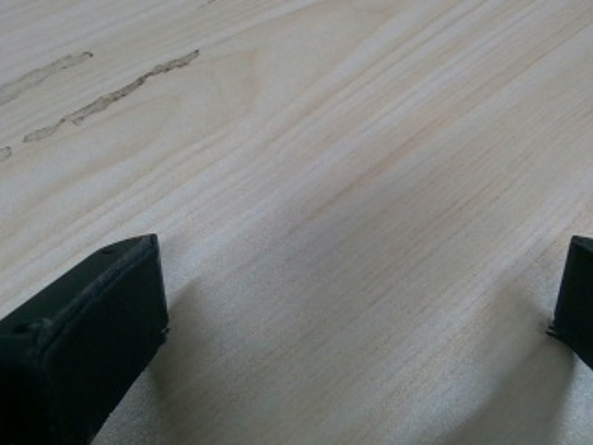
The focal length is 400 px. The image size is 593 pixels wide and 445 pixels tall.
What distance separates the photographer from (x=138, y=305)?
8.0cm

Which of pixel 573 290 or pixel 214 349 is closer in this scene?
pixel 573 290

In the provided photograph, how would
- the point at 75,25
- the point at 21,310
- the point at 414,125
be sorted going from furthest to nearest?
the point at 75,25
the point at 414,125
the point at 21,310

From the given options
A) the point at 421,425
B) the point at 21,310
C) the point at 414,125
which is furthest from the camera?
the point at 414,125

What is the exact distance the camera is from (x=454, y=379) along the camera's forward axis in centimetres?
9.7

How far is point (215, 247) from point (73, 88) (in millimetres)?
83

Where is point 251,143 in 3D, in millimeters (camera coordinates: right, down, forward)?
(-14, -25, 131)

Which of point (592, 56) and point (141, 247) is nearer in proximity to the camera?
point (141, 247)

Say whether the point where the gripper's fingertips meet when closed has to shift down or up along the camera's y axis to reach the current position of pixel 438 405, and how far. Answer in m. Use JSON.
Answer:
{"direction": "down", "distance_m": 0.037}

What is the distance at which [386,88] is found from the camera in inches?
5.44

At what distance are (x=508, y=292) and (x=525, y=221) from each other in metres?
0.02

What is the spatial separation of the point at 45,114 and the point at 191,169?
0.06 metres

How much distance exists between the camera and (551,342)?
9.8cm

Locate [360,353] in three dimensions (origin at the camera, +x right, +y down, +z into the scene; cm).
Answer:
(1.6, 3.3, 10.1)

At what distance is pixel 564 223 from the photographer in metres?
0.11

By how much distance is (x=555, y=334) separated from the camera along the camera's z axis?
99 mm

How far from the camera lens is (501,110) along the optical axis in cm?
13.1

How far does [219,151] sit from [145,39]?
0.06 meters

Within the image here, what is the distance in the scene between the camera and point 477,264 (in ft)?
0.36

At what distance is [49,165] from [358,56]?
110 mm

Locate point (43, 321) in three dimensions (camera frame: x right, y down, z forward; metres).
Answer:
(-0.037, 0.014, 0.061)

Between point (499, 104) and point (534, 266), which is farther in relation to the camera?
point (499, 104)

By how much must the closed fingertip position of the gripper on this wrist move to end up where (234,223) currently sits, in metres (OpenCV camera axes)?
(-0.035, -0.007, 0.007)

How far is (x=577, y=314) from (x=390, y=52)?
0.353 ft

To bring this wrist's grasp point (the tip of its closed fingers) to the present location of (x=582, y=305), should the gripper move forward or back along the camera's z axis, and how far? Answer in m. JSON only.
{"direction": "back", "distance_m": 0.036}

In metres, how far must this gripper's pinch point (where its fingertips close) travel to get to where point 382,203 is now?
0.02

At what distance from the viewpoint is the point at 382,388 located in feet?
0.32
